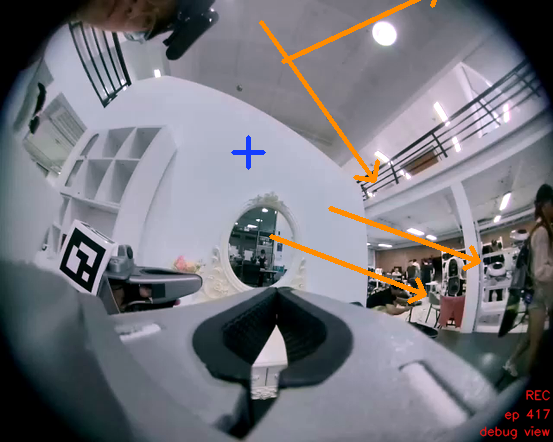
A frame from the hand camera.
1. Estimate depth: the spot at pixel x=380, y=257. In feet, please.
19.0
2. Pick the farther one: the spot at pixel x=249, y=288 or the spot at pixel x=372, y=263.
spot at pixel x=372, y=263
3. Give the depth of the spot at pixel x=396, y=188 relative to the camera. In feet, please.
7.4
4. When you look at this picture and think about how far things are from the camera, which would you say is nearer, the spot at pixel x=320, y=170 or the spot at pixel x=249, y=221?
spot at pixel x=249, y=221
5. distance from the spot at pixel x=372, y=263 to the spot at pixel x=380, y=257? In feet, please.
1.9
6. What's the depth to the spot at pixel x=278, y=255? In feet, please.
3.0
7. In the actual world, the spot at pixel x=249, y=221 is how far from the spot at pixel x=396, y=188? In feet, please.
10.5
